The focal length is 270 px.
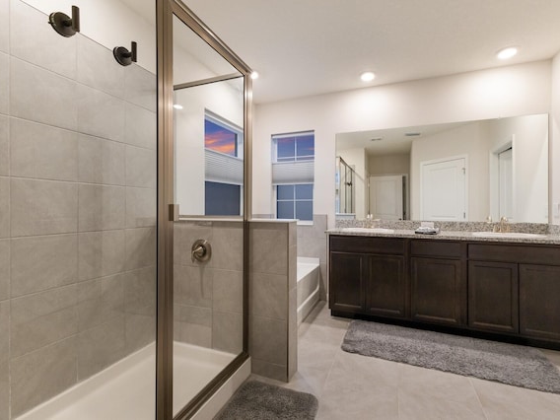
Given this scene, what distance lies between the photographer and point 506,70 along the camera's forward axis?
2.61 meters

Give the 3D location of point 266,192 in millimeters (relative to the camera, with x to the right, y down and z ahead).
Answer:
(-177, -240, 3791)

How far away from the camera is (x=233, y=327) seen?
6.12 ft

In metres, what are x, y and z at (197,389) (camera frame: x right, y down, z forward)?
(-0.45, 0.98, 1.50)

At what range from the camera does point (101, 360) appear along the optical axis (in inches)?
69.4

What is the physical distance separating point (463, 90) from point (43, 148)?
3581 mm

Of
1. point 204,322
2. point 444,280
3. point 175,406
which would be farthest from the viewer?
point 444,280

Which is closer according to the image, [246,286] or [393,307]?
[246,286]

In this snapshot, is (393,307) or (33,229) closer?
(33,229)

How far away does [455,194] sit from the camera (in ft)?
9.38

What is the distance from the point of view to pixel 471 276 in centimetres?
235

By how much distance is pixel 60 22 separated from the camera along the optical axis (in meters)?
1.56

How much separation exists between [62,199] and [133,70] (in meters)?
0.94

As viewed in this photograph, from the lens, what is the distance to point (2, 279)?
4.48 ft

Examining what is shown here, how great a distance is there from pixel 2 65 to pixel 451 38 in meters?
3.01

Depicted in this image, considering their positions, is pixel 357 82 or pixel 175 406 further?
pixel 357 82

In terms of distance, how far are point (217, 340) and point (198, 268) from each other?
1.67 ft

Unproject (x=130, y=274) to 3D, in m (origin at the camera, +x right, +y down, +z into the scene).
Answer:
(-0.97, 0.42, 1.82)

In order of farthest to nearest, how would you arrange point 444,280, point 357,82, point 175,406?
point 357,82
point 444,280
point 175,406

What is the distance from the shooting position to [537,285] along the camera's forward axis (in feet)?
7.05

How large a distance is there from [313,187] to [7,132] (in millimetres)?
2777

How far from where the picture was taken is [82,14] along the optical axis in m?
1.67

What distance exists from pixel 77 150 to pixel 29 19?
657 millimetres
